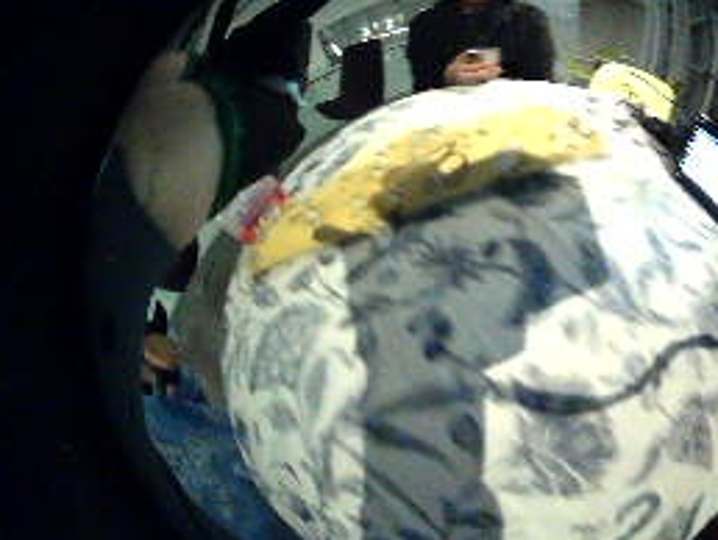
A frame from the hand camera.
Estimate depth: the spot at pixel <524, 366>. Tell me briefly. I'd estimate 0.104 meters.
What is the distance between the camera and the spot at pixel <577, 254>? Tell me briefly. Its depth is about 0.112 meters.
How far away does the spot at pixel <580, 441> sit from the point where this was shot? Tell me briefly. Maybe 0.059 meters.
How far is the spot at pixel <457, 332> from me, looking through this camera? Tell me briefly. Roughly 0.140 meters from the viewpoint.
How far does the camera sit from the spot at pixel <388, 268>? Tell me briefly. Roughly 0.200 meters.
